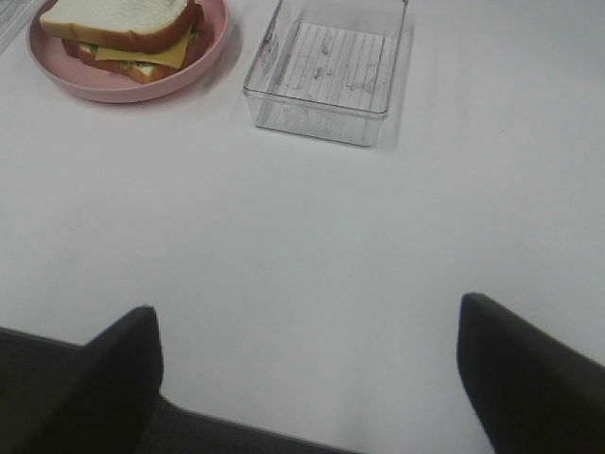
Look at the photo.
Operator: What move in the gripper's own frame would carry the fingertips to the sandwich located at (x=144, y=40) (mm)?
Robot: It needs 143 mm to the left, 61 mm up and 383 mm forward.
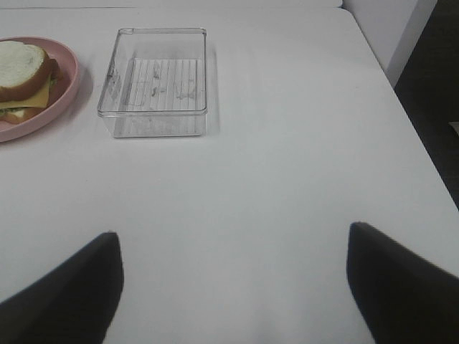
Operator: What move in the gripper's own frame would carry the fingertips to the sandwich located at (x=29, y=73) (mm)?
Robot: It needs 248 mm to the left, 9 mm up and 376 mm forward.
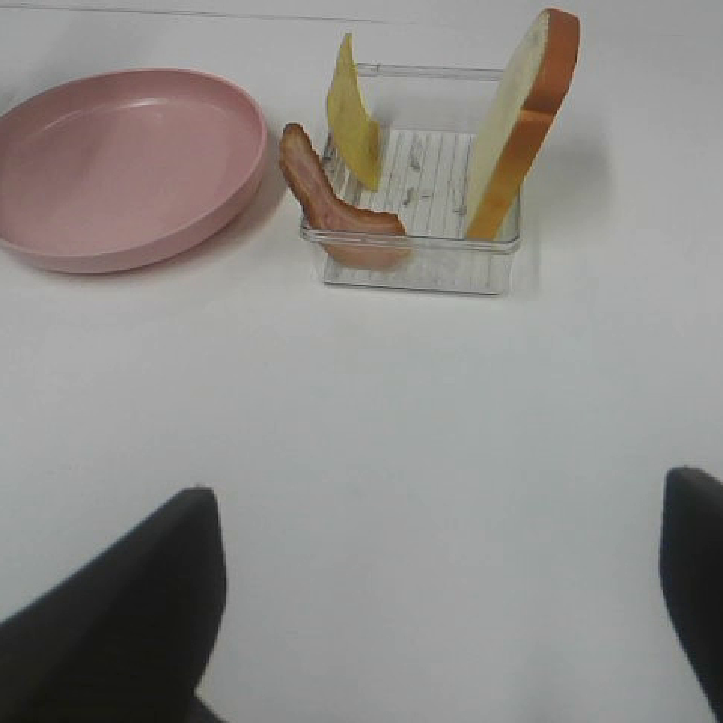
Operator: What move in the gripper's own frame would carry the fingertips to the bread located at (x=536, y=79) (mm)?
Robot: It needs 66 mm to the right, 55 mm up and 337 mm forward.
